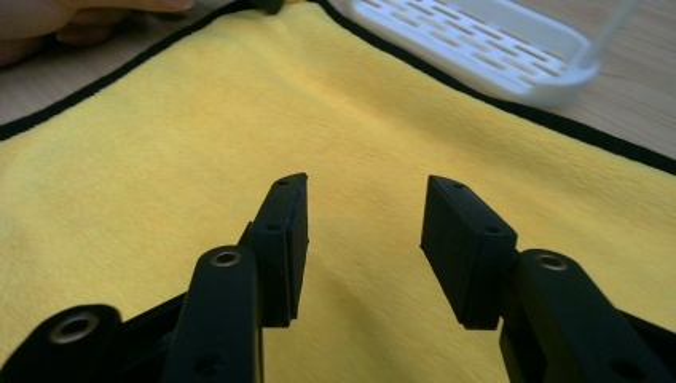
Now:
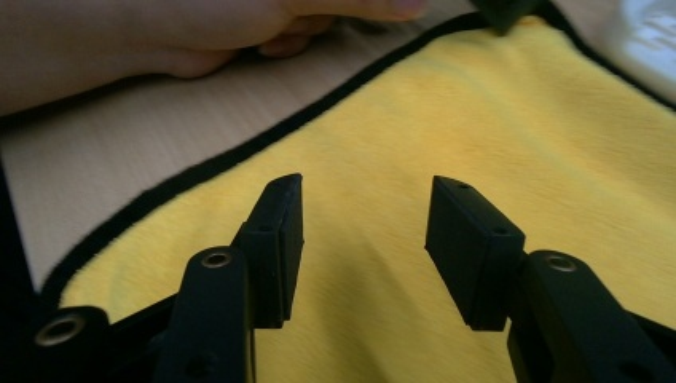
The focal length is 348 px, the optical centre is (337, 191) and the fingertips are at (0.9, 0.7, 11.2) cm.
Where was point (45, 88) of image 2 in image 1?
out of view
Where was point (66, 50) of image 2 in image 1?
out of view
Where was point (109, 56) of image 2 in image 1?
out of view
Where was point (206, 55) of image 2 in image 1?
[3, 45]
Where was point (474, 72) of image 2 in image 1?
[248, 39]
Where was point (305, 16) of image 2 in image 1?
[85, 9]
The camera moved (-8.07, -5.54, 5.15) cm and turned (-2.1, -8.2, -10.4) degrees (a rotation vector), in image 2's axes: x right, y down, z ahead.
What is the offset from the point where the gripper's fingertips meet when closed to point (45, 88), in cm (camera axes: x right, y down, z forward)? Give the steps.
Same point in image 1: out of view, so can't triangulate
Depth ≈ 15.7 cm
Right of the camera = (x - centre x) * depth / focal length = (45 - 337) * 15.7 / 348 = -13.2 cm
Down from the camera = (y - centre y) * depth / focal length = (88 - 191) * 15.7 / 348 = -4.6 cm
Offset = (right, down, depth) - fingertips = (-13.2, -4.6, 15.7) - (0.9, 0.7, 11.2) = (-14.1, -5.3, 4.5) cm
Is that point where the fingertips would close? no
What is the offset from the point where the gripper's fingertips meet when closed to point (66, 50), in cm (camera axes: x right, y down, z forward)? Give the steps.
Same point in image 1: out of view, so can't triangulate
Depth ≈ 14.7 cm
Right of the camera ≈ -11.6 cm
Down from the camera ≈ -6.0 cm
Offset = (right, down, depth) - fingertips = (-11.6, -6.0, 14.7) - (0.9, 0.7, 11.2) = (-12.5, -6.7, 3.5) cm
Is that point where the fingertips would close? no
